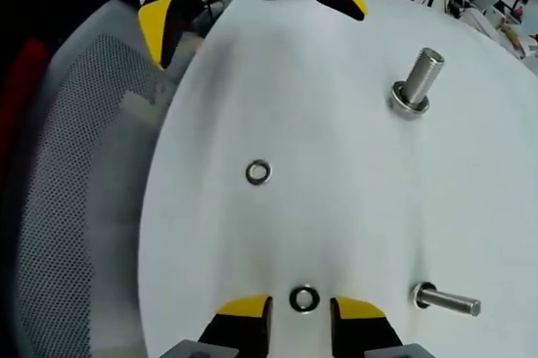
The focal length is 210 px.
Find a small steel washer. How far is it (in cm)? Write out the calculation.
Location: (258, 163)
Edge pixels: (249, 182), (268, 163)
Size in the image = sqrt((268 - 249)**2 + (182 - 163)**2) = 27 px
Physical size ~ 1.9 cm
Depth = focal length * physical size / size in the image = 210 * 1.9 / 27 = 14.8 cm
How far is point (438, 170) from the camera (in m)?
0.14
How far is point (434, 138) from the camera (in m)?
0.14
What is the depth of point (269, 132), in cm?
15.4
